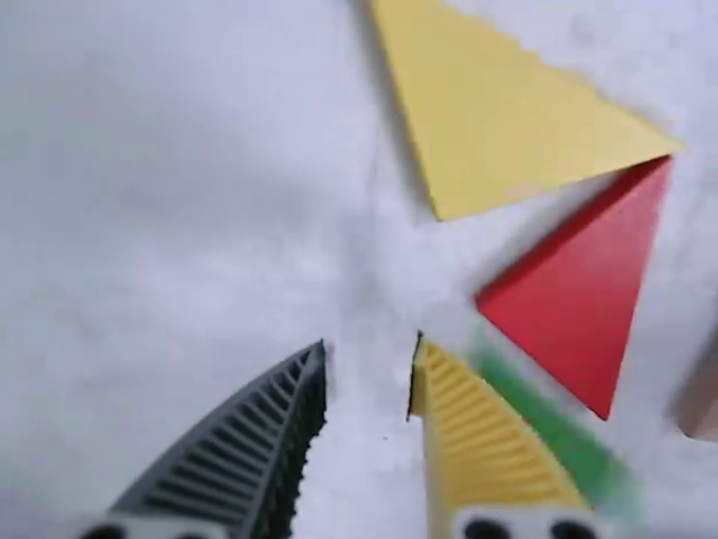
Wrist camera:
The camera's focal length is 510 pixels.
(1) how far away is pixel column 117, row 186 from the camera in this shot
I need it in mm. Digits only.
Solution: 153
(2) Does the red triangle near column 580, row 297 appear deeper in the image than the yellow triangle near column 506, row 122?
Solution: yes
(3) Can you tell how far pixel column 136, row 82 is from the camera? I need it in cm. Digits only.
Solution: 13.9
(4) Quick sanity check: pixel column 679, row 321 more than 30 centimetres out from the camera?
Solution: no
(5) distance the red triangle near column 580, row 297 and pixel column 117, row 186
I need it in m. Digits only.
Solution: 0.144
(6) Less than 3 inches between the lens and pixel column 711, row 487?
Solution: no
